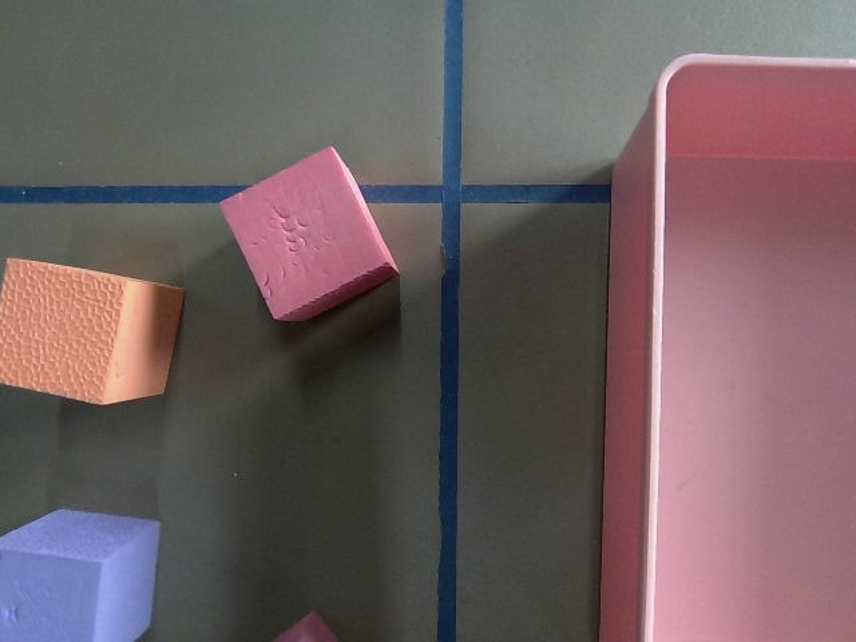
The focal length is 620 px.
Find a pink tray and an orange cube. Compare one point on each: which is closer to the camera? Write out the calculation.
Pink tray: pixel (729, 484), depth: about 33.3 cm
Orange cube: pixel (87, 335), depth: about 29.1 cm
Depths: 29.1 < 33.3
Closer to the camera: orange cube
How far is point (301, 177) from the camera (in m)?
0.290
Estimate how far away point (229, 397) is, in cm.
34.8
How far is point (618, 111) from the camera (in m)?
0.341
